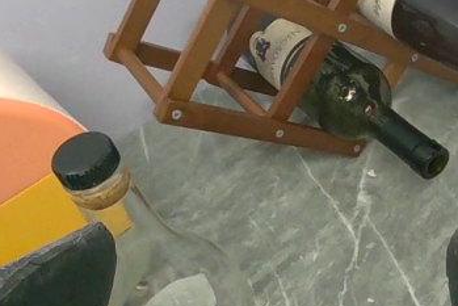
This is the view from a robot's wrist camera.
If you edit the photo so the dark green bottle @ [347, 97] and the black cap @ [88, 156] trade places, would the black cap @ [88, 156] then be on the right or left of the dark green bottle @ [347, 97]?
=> Right.
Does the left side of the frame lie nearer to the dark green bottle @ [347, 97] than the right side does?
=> No.
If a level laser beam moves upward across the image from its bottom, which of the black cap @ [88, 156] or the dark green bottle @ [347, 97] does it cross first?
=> The black cap.
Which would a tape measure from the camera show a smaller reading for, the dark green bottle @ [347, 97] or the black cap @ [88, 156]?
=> The black cap.
